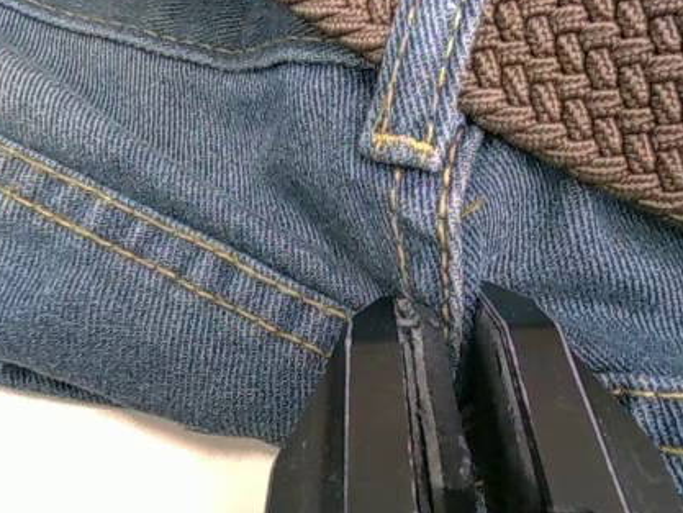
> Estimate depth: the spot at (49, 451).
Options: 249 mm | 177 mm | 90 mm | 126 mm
126 mm
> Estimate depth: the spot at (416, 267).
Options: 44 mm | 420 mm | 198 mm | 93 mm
93 mm
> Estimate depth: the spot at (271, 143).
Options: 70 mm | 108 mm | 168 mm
108 mm
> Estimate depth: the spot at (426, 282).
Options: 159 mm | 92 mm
92 mm
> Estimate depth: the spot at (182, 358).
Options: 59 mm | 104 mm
104 mm
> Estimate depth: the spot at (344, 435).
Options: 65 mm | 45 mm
65 mm
